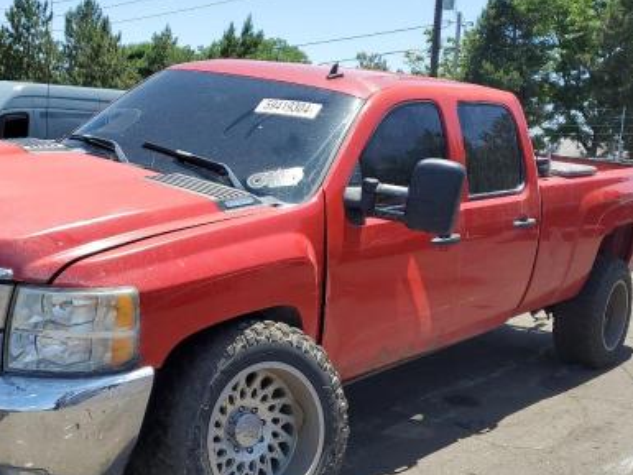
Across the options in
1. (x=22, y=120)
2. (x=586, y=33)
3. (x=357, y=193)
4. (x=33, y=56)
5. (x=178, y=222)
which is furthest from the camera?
(x=586, y=33)

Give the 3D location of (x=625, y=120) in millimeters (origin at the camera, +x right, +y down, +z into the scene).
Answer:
(9674, -3644, 30057)

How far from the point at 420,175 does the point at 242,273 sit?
970mm

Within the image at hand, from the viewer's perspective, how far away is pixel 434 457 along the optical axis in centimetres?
497

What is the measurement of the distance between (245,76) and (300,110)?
1.77 ft

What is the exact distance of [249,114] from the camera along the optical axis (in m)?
4.55

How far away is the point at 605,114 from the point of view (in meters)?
40.3

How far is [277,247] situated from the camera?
373 centimetres

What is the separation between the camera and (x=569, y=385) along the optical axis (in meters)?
6.63

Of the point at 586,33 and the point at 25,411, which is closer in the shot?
the point at 25,411

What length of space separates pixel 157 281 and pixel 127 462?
0.68 meters

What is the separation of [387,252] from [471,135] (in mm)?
1246

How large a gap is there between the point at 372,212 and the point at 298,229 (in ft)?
1.57

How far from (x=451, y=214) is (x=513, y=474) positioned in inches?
63.7

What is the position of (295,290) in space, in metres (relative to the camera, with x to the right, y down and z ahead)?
(-0.09, 0.22, 3.83)

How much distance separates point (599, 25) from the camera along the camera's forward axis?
144 ft

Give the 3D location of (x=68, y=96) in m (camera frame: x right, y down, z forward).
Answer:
(-3.79, -2.16, 14.01)

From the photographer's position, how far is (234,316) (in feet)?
11.7

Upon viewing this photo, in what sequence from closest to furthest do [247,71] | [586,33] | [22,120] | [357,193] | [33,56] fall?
[357,193]
[247,71]
[22,120]
[33,56]
[586,33]

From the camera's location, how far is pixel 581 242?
20.8 feet

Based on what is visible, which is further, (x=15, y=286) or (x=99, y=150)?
(x=99, y=150)

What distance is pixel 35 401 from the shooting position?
9.67ft

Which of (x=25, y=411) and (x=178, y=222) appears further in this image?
(x=178, y=222)
